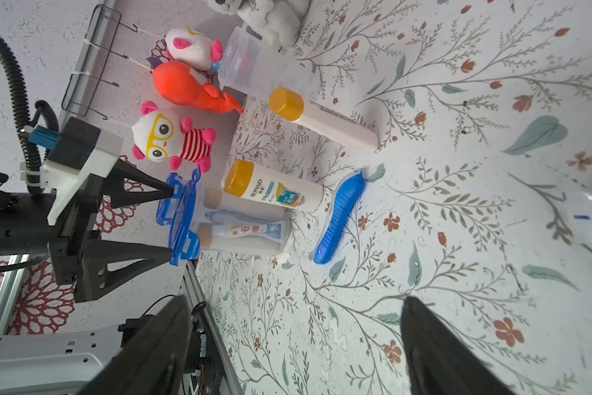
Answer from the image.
**Quick one: depth of the white bottle at (300, 111)?**
24.1 cm

**In the end effector's frame, what is the left/right and up/down move toward the white bottle at (300, 111)?**
right 0.2 cm, then up 1.5 cm

